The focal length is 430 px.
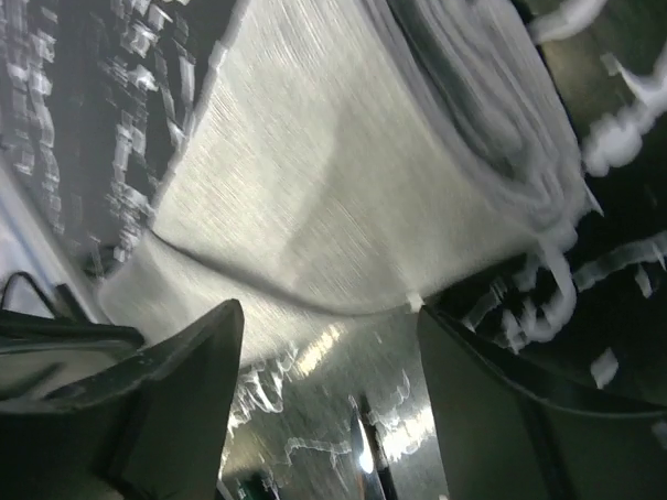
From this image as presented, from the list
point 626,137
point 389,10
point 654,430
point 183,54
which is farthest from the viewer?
point 183,54

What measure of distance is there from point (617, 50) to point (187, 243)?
0.558 ft

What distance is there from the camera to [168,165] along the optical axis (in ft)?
0.771

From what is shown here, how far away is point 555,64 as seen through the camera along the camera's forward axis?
105mm

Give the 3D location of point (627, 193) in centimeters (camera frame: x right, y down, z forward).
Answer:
(7.0, -1.4, 10.3)

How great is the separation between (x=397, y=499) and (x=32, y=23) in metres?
0.371

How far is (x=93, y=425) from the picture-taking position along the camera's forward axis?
0.191 feet

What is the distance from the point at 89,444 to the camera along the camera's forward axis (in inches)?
2.26

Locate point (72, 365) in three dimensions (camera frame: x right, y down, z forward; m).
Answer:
(-0.125, 0.055, 0.203)

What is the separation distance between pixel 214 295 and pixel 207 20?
118 mm

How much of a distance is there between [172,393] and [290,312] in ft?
0.290

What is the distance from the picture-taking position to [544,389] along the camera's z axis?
7.6cm

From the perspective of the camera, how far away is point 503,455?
0.075m

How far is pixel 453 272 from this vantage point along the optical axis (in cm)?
13.6

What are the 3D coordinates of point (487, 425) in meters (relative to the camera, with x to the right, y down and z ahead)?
(0.030, 0.034, 0.083)

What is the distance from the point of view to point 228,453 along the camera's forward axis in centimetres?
29.9

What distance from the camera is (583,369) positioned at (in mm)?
122

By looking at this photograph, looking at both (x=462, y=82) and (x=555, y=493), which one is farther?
(x=462, y=82)

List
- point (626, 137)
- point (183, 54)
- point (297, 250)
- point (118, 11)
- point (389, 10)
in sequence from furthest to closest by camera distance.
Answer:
1. point (118, 11)
2. point (183, 54)
3. point (297, 250)
4. point (389, 10)
5. point (626, 137)

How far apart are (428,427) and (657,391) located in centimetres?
8.1

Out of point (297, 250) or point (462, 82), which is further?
point (297, 250)

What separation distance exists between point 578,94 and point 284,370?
0.175m

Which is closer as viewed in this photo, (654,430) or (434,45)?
(654,430)
